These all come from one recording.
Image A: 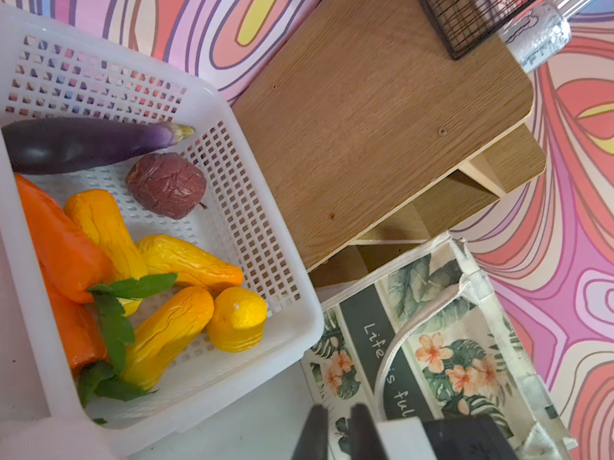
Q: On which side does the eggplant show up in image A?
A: left
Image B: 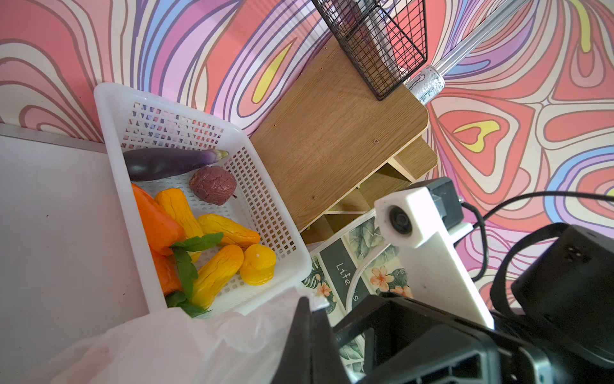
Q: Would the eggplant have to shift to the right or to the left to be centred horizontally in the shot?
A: right
